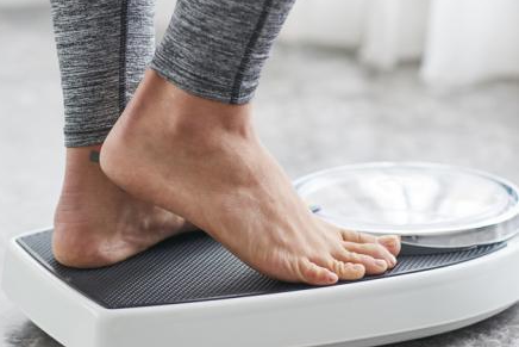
What's the depth to the black rubber scale platform, in feet? Digits only.
Answer: 4.4
Which is largest, the black rubber scale platform or the leggings cuff at (199, 81)?
Answer: black rubber scale platform
How far is the black rubber scale platform at (197, 273) located from the leggings cuff at (199, 81), in feet? Digits only.
Answer: 0.5
